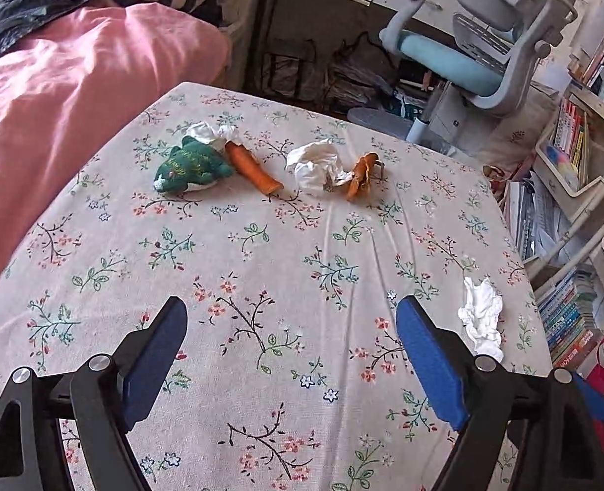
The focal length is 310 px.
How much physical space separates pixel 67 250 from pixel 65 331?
67 millimetres

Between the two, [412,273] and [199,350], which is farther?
[412,273]

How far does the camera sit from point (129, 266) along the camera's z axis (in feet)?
0.637

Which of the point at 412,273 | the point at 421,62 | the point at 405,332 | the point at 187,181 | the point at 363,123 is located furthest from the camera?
the point at 363,123

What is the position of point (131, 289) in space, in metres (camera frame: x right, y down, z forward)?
(-0.116, 0.032, 0.185)

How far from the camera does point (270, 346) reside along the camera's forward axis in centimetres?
19.1

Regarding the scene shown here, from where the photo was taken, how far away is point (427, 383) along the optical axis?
8.6 centimetres

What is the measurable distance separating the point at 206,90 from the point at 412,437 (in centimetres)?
45.4

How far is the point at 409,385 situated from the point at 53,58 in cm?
54.9

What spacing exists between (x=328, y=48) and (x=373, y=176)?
1.397 meters

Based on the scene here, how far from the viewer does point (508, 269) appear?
0.300 metres

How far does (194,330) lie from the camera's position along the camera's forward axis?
182 mm

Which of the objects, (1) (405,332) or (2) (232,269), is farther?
(2) (232,269)

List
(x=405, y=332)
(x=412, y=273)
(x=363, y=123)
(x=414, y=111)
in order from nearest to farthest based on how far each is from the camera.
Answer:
1. (x=405, y=332)
2. (x=412, y=273)
3. (x=363, y=123)
4. (x=414, y=111)

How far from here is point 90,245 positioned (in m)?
0.192

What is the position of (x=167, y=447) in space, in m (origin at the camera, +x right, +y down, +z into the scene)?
(-0.072, 0.115, 0.131)

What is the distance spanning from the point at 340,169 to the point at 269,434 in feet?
0.803

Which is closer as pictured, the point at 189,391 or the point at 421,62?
the point at 189,391

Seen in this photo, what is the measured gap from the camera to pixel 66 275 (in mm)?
171

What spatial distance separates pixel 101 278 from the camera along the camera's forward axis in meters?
0.181

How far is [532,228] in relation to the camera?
2.507 ft

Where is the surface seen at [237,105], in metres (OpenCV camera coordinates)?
(-0.085, -0.183, 0.366)

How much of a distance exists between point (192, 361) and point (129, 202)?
14.5 cm
